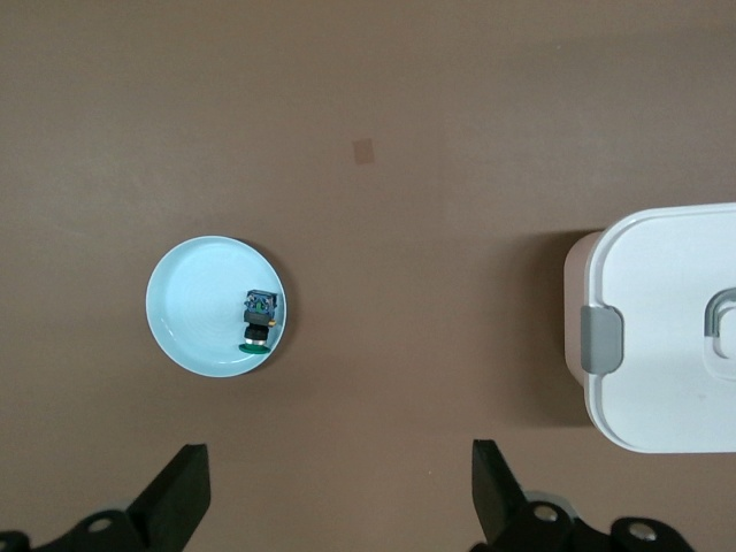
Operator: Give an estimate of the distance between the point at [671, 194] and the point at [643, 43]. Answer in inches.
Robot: 7.2 in
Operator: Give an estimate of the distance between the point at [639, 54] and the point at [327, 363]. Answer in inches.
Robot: 21.2 in
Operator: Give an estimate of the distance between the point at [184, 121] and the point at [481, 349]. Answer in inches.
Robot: 18.8 in
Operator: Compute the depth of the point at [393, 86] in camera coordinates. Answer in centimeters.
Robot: 54.4 cm
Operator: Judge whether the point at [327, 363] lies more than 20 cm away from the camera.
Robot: Yes
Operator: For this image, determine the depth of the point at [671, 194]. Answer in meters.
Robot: 0.542 m
